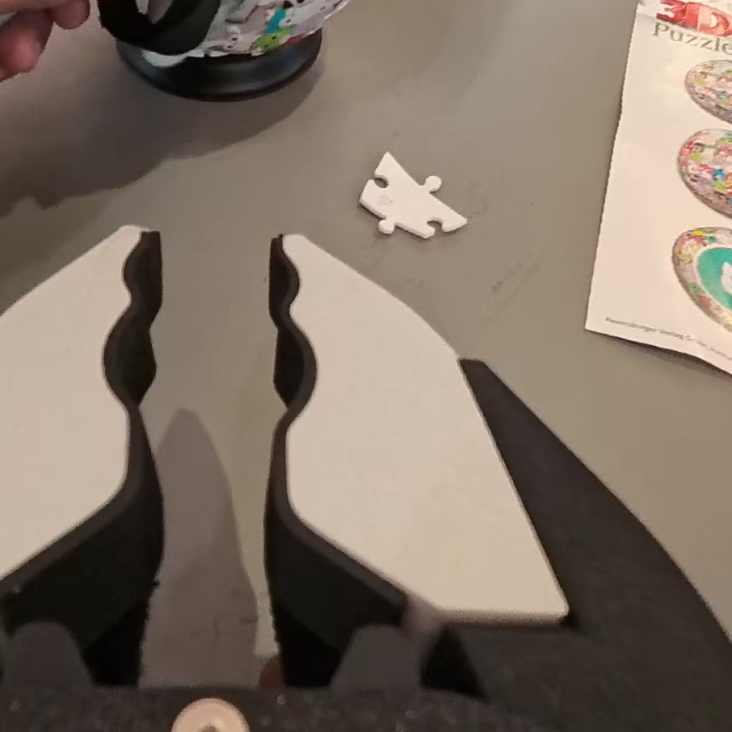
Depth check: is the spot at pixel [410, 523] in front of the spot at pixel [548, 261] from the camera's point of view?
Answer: yes
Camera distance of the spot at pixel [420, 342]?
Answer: about 4.0 inches
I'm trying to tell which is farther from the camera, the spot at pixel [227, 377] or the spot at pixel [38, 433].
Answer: the spot at pixel [227, 377]
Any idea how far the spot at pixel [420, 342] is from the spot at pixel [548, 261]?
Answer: about 6.2 inches
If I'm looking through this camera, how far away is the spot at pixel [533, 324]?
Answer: about 9.1 inches
